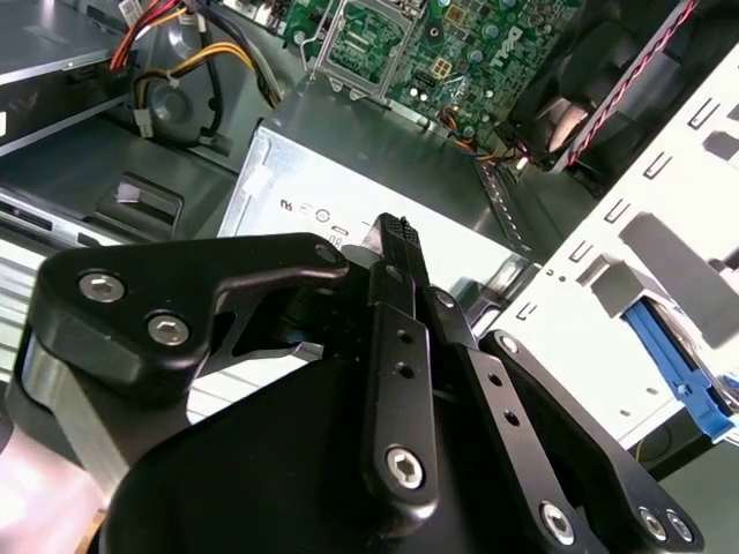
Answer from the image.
1. Taking depth into account, what's the distance between the surface at (x=140, y=224) and the surface at (x=42, y=176)?
8.3 cm
2. If you measured from the camera, would the surface at (x=42, y=176) or the surface at (x=658, y=208) be closer?
the surface at (x=42, y=176)
3. Guess how far the surface at (x=504, y=124) is from the lens.
24.7 cm
4. In terms of distance from the camera, does the surface at (x=338, y=241) exceed the surface at (x=353, y=360)?
yes
5. Measure how far the surface at (x=35, y=107) and the surface at (x=504, y=124) are from each other.
24.3 cm
6. I'm wondering how far the surface at (x=338, y=241) is from the surface at (x=353, y=360).
13.1 cm
